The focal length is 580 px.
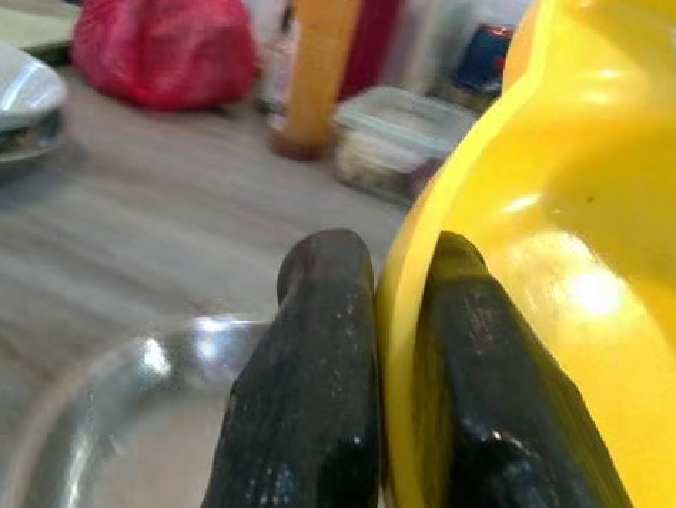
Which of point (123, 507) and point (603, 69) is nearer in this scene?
point (603, 69)

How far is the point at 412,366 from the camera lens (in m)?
0.071

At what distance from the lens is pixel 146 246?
0.329 meters

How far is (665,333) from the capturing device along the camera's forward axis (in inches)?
5.81

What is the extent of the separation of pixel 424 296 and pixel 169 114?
19.40 inches

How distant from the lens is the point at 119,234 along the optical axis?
13.05 inches

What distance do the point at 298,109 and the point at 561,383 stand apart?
1.469 feet

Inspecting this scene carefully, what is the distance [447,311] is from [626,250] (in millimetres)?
101

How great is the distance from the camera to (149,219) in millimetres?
356

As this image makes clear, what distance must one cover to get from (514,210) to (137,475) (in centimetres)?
14.7

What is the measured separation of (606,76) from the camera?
5.48 inches

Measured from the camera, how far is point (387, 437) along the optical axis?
69 mm

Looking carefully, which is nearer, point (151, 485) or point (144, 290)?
point (151, 485)

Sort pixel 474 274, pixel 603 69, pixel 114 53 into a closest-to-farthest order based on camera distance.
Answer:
pixel 474 274
pixel 603 69
pixel 114 53

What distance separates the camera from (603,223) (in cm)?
14.7

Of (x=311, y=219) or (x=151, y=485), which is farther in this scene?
(x=311, y=219)

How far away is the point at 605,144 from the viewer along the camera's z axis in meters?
0.142

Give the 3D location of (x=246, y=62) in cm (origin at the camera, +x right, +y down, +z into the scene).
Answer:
(-9.0, -18.7, 55.1)

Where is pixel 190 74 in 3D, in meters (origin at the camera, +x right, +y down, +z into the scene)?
(-0.133, -0.161, 0.508)

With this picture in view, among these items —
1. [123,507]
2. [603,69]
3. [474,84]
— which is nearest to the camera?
[603,69]

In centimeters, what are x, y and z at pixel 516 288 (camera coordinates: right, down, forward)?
(4.1, 0.8, 13.4)

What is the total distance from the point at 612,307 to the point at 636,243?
0.018 m
